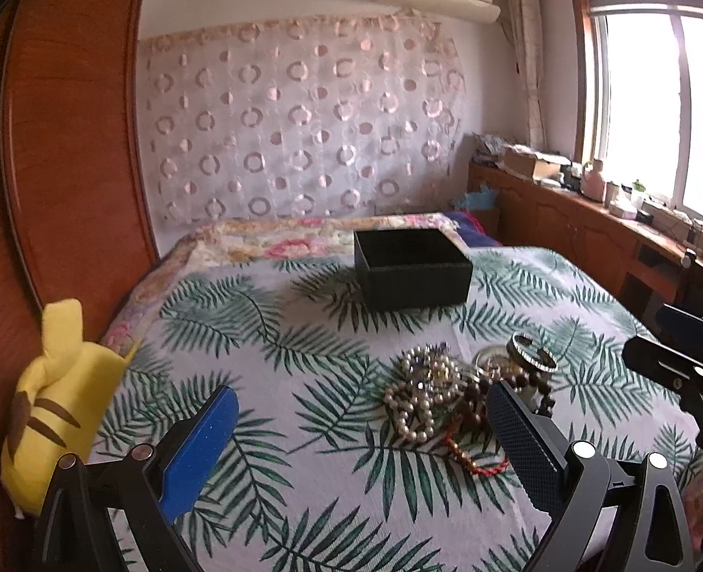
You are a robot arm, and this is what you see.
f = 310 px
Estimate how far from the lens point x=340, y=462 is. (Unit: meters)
0.20 meters.
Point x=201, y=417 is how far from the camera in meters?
About 0.08 meters from the camera.
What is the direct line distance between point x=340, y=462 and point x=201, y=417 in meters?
My estimate is 0.15 meters.
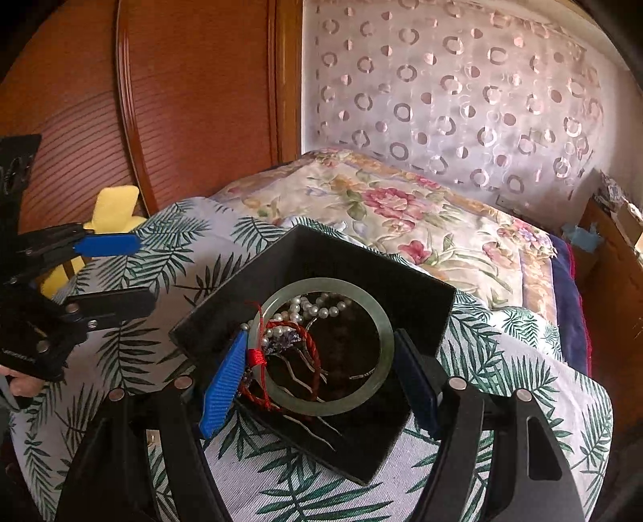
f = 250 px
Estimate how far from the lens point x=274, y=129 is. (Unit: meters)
1.08 meters.
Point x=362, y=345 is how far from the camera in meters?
About 0.16 meters from the camera.
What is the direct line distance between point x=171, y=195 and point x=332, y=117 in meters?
My estimate is 1.55 meters.
